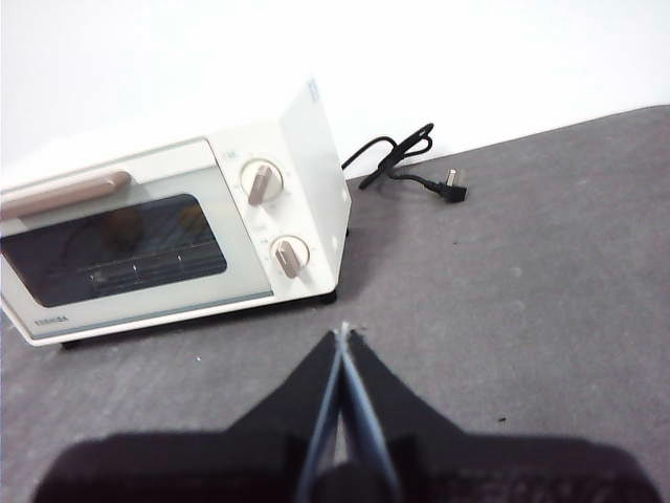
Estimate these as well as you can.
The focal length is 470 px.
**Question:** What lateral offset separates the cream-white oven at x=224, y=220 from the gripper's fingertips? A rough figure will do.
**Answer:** Looks like 11cm left.

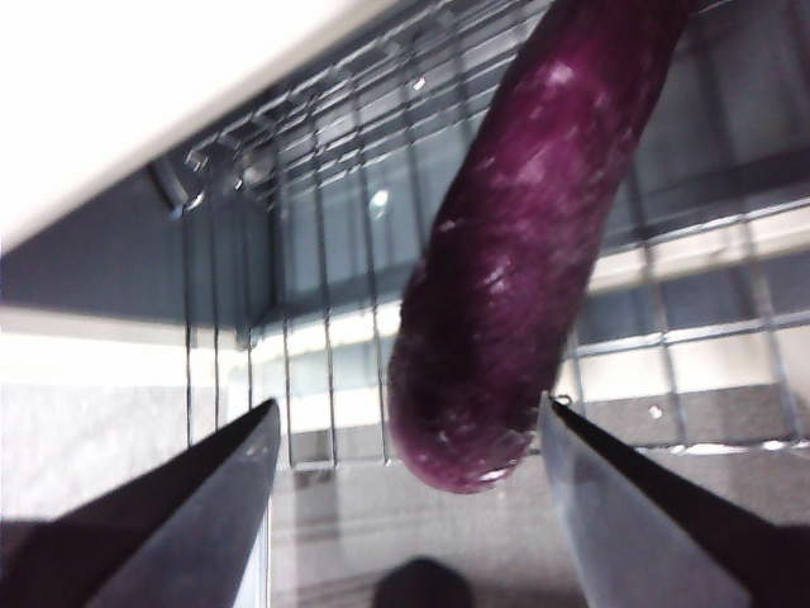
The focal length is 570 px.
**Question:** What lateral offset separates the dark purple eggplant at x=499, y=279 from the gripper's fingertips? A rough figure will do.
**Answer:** Looks like 2cm right.

